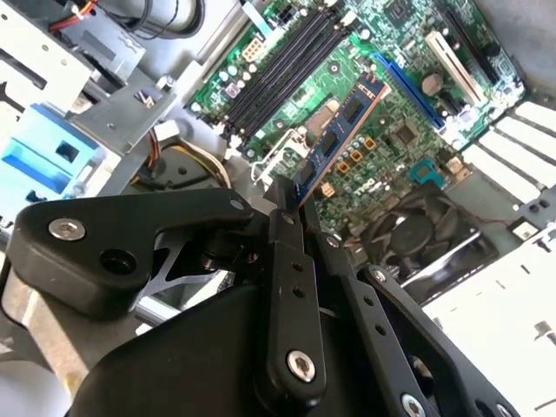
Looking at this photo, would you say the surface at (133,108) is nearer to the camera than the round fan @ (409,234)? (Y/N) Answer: Y
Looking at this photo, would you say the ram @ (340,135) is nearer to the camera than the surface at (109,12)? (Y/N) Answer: Y
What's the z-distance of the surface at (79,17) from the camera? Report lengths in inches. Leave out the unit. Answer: 10.0
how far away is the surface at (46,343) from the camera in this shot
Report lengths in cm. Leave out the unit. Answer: 6.5
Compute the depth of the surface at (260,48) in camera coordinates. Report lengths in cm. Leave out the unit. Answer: 30.5
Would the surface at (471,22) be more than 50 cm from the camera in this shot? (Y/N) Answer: N
